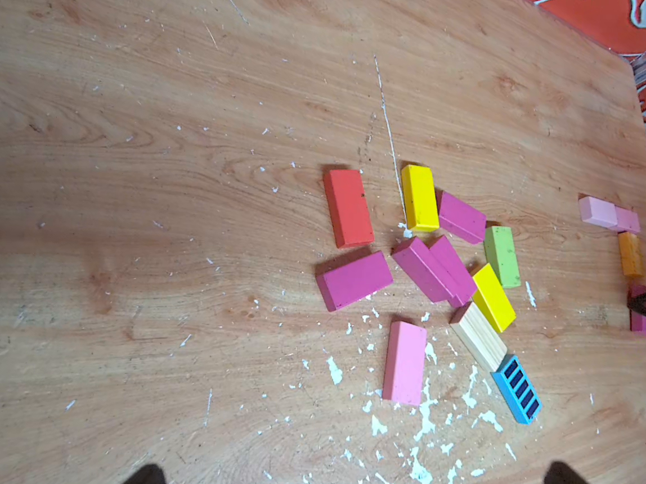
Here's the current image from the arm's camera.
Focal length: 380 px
camera-to-surface at x=10, y=222 distance ... 0.231 metres.
nearer to lens (the surface at x=103, y=428 / the surface at x=238, y=145) ... The surface at x=103, y=428.
depth separation the surface at x=210, y=333 to the surface at x=516, y=383 ... 0.084 metres.
the surface at x=433, y=243 camera depth ... 0.354 metres.
the surface at x=10, y=222 ↔ the surface at x=390, y=429 distance ... 0.282 metres.
distance between the surface at x=210, y=333 and the surface at x=238, y=145 ... 0.134 metres.
